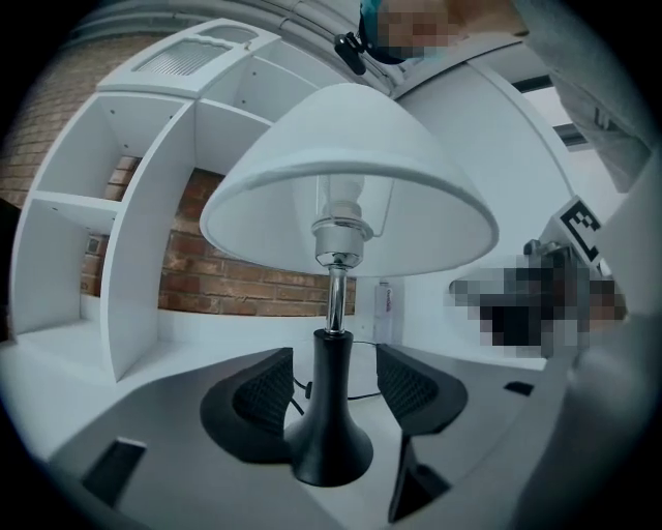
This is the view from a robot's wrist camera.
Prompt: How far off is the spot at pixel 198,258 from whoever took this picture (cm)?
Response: 39 cm.

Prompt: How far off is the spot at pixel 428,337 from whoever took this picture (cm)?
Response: 44 cm.

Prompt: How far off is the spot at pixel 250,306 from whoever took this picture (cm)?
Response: 47 cm.

